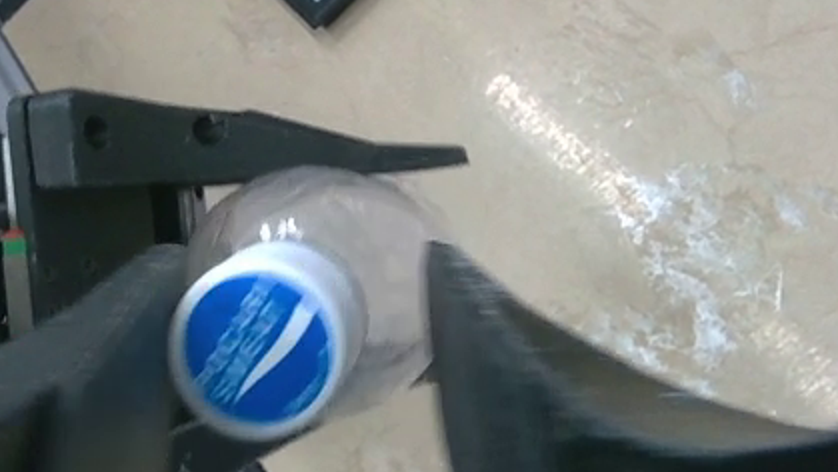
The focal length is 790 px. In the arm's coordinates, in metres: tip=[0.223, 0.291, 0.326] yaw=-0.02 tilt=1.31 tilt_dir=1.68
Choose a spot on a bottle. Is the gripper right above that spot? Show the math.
Bottle: at (303, 313)
Spot straight below the gripper: (575, 412)
Offset right in the picture: about 0.009 m, ignoring height (the point only appears left of the landing spot because of the viewpoint)
Offset up in the picture: about -0.015 m, ignoring height (the point only appears above the landing spot because of the viewpoint)
Picture right, in the arm's axes = (cos(yaw), sin(yaw)) = (cos(-0.02), sin(-0.02)) = (1.000, -0.020)
Picture up, in the arm's axes = (-sin(yaw), cos(yaw)) = (0.020, 1.000)
Move = offset right * picture right + offset up * picture up = 0.009 * (1.000, -0.020) + (-0.015) * (0.020, 1.000) = (0.009, -0.015) m
Goal = tip + move = (0.223, 0.291) + (0.009, -0.015) = (0.232, 0.276) m
Distance to move = sqrt(0.009^2 + (-0.015)^2) = 0.017 m
Lined up (within 0.02 m)? 0.017 < 0.02, so yes
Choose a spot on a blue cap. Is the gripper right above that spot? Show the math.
Blue cap: at (263, 349)
Spot straight below the gripper: (575, 412)
Offset right in the picture: about 0.002 m
Offset up in the picture: about -0.020 m, ignoring height (the point only appears above the landing spot because of the viewpoint)
Picture right, in the arm's axes = (cos(yaw), sin(yaw)) = (cos(-0.02), sin(-0.02)) = (1.000, -0.020)
Picture up, in the arm's axes = (-sin(yaw), cos(yaw)) = (0.020, 1.000)
Move = offset right * picture right + offset up * picture up = 0.002 * (1.000, -0.020) + (-0.020) * (0.020, 1.000) = (0.002, -0.020) m
Goal = tip + move = (0.223, 0.291) + (0.002, -0.020) = (0.225, 0.271) m
Distance to move = sqrt(0.002^2 + (-0.020)^2) = 0.02010 m
Lined up (within 0.02 m)? 0.02010 >= 0.02, so no
